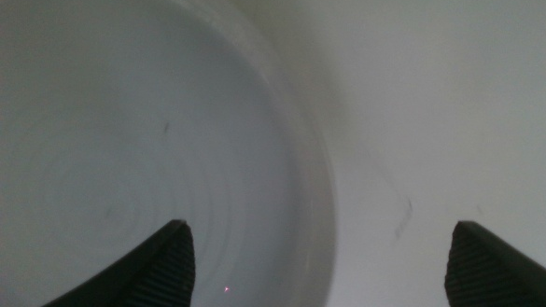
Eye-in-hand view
| left or right from the fingertips to the grey bowl at pixel 122,139 | left |
| EE-frame vertical error the grey bowl at pixel 122,139 | up 17 millimetres |
| the grey bowl at pixel 122,139 forward distance from tips along the approach axis | 48 millimetres |
